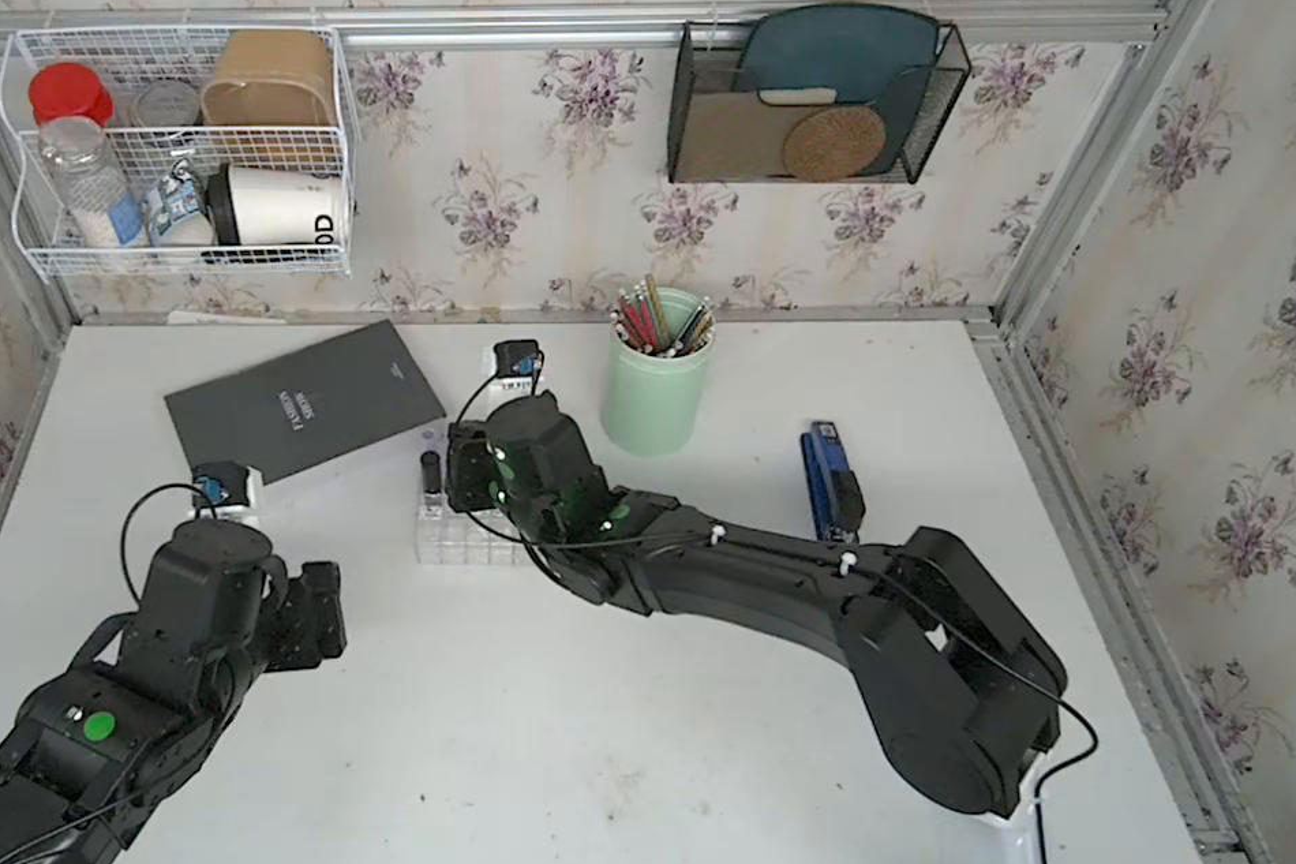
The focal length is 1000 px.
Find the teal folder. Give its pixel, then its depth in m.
(854, 55), 0.944 m
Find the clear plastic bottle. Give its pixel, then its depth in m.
(89, 190), 0.929 m
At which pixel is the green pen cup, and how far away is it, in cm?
(663, 348), 98.1 cm
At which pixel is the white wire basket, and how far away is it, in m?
(205, 145), 0.945 m
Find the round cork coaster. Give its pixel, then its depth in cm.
(823, 146), 99.4 cm
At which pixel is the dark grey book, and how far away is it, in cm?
(197, 412), 109.6 cm
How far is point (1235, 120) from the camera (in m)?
0.92
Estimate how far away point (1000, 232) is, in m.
1.20
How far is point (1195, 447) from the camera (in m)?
0.99
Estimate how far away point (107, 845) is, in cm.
49.1
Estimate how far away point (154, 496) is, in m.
0.61
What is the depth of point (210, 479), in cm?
64.4
